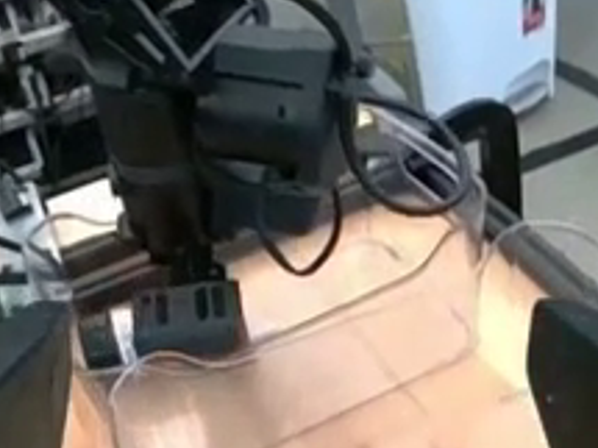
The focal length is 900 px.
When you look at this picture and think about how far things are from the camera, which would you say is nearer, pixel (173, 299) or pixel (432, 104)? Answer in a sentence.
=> That would be pixel (173, 299).
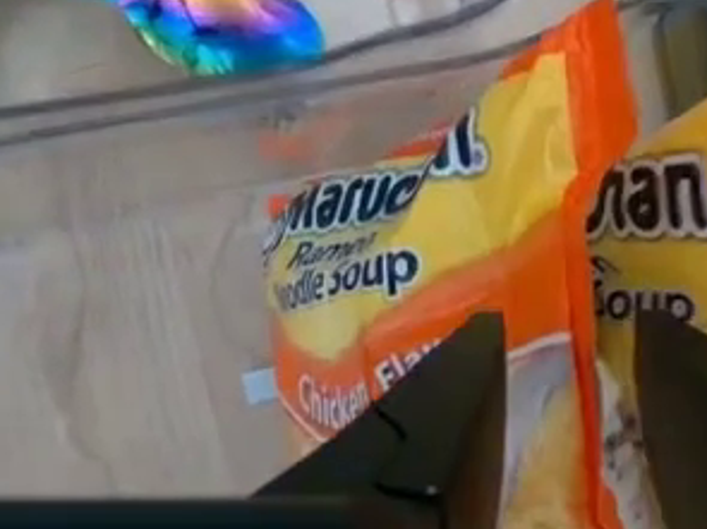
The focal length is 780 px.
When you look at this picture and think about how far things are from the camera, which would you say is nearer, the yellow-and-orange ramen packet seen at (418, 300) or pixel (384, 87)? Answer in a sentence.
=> That would be the yellow-and-orange ramen packet seen at (418, 300).
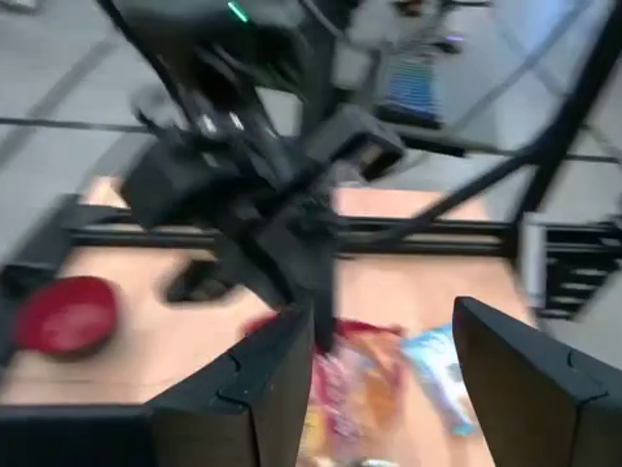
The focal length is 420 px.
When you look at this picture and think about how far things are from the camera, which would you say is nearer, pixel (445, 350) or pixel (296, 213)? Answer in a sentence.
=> That would be pixel (296, 213).
